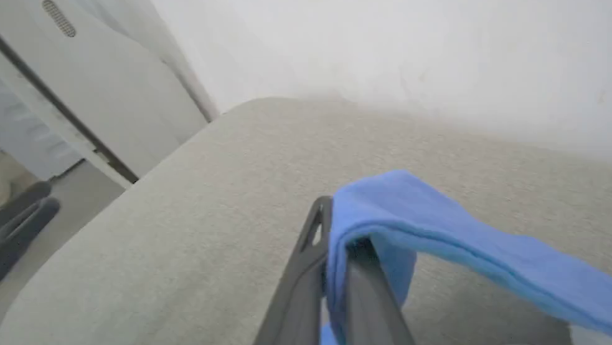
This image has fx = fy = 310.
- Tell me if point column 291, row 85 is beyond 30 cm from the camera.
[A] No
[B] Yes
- B
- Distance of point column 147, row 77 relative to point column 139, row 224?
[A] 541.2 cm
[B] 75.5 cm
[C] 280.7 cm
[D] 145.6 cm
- B
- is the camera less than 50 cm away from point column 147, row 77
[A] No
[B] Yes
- A
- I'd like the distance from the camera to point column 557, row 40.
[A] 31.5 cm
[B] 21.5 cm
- A
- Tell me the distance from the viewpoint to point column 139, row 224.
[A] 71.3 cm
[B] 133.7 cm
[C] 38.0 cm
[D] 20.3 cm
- C
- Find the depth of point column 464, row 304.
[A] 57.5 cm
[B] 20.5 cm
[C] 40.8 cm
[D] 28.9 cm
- B
